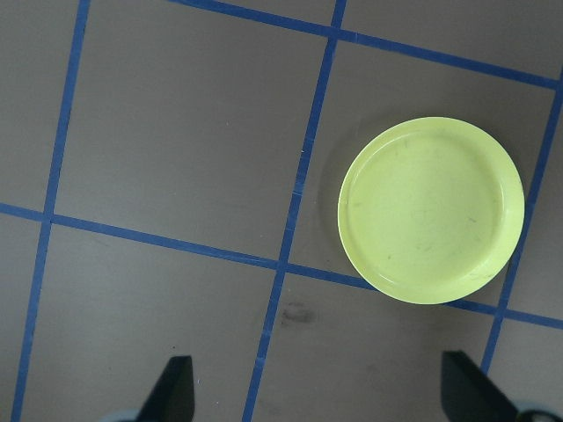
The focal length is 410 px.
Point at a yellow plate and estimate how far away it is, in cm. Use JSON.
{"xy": [431, 201], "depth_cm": 41.1}
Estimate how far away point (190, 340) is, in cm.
42.8
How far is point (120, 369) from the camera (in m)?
0.431
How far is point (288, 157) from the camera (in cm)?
40.8
